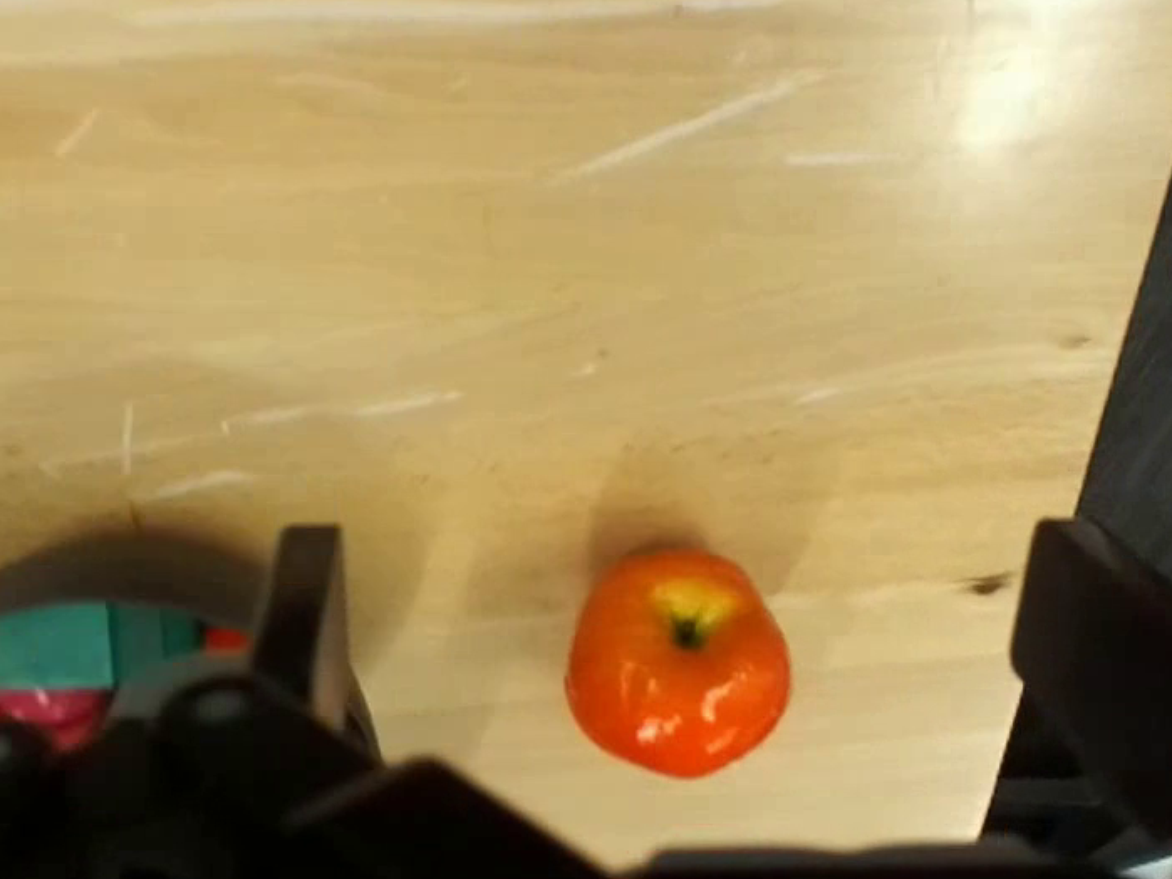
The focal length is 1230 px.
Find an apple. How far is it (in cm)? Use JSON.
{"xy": [678, 666], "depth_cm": 41.4}
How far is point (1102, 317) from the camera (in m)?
0.394
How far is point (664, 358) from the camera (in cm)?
39.2
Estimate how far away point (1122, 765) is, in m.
0.139
